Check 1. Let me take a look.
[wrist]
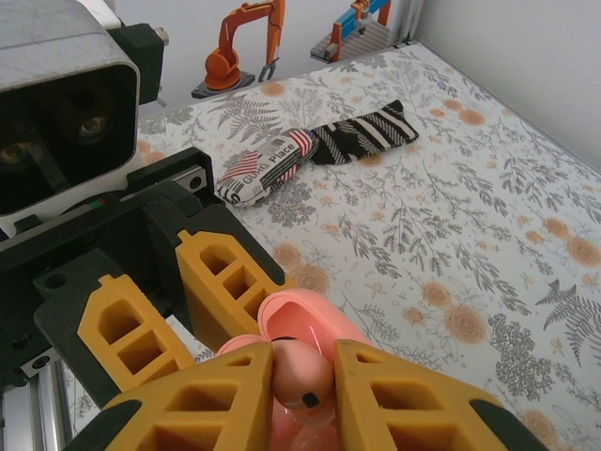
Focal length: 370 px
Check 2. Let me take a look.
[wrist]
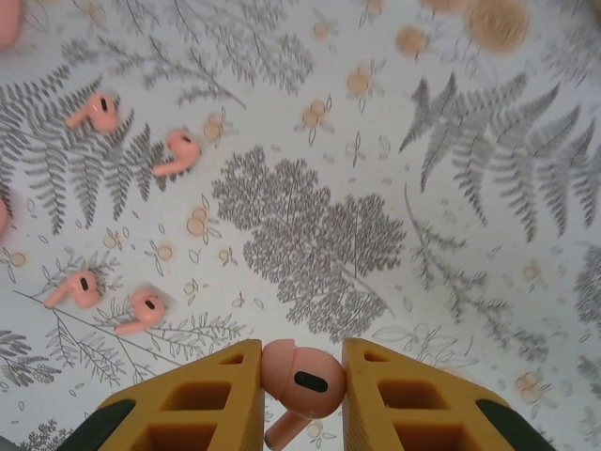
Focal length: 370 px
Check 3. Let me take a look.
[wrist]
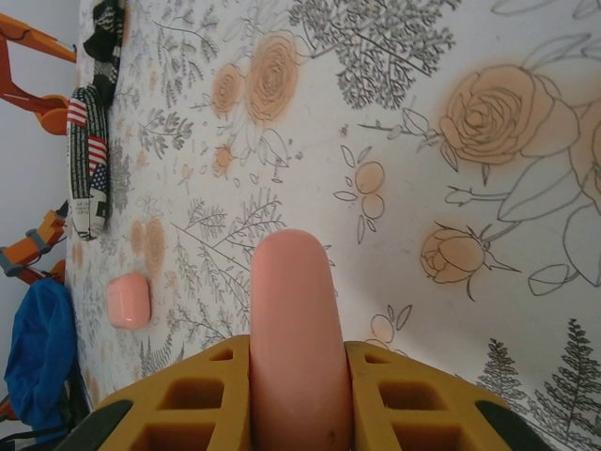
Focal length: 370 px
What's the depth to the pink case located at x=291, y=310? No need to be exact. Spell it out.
eight centimetres
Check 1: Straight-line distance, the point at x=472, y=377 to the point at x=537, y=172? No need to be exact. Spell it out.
thirty-three centimetres
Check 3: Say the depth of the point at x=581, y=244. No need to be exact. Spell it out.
eight centimetres
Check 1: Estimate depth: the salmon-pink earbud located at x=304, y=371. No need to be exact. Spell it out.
eight centimetres
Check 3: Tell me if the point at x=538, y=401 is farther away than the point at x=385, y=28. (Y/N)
N
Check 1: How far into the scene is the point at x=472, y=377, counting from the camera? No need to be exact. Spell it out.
thirty-six centimetres
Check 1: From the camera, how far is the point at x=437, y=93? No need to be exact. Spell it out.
sixty-four centimetres
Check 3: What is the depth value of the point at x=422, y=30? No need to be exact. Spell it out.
eleven centimetres
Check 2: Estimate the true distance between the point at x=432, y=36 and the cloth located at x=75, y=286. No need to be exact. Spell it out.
twenty-six centimetres
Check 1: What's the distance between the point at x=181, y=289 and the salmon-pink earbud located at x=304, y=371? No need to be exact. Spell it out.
eight centimetres
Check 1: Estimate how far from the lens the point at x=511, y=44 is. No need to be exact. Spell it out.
sixty-three centimetres
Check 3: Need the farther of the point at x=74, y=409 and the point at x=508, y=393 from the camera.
the point at x=74, y=409
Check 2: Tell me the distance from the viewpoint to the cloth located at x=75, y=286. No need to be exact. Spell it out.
twenty-one centimetres
